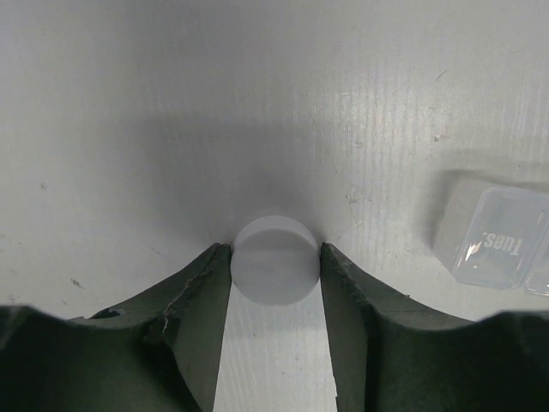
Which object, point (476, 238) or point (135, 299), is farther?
point (476, 238)

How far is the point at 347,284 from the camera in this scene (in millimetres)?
95

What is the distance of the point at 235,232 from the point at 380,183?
2.60 inches

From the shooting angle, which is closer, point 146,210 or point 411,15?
point 411,15

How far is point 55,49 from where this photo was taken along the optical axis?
4.99 inches

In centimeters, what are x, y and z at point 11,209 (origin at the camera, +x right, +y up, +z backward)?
(-11.8, 0.0, -14.9)

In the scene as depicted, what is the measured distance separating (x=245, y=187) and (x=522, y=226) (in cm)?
10.7

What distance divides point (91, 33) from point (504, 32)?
15.3cm

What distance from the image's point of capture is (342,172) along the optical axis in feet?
0.46

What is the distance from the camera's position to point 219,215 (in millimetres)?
148

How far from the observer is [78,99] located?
13.3cm

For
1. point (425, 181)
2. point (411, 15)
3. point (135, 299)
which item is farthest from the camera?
point (425, 181)

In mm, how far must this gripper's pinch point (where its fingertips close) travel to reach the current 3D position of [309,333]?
50

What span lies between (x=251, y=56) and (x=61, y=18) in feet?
0.23

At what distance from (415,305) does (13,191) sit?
16.6 centimetres

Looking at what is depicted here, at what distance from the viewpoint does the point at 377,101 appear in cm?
13.1

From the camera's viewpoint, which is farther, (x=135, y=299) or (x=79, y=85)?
(x=79, y=85)

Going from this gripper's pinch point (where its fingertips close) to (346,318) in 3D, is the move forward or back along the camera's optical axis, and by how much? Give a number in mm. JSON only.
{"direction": "back", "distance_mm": 58}

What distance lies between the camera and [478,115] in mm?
132

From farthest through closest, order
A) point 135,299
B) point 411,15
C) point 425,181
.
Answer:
point 425,181 > point 411,15 > point 135,299

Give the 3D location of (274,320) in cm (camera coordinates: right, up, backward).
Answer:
(0.0, -5.5, -16.5)

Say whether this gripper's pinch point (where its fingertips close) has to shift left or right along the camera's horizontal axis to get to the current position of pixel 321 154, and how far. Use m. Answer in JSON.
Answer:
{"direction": "right", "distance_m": 0.019}

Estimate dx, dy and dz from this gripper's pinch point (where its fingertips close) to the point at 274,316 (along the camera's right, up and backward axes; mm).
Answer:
(0, -34, -15)

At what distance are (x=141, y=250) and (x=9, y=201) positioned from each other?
2.41 inches

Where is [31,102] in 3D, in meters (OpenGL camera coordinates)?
(-0.098, 0.043, -0.134)

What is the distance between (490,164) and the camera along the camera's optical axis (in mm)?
138

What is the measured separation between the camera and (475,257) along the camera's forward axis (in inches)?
5.02
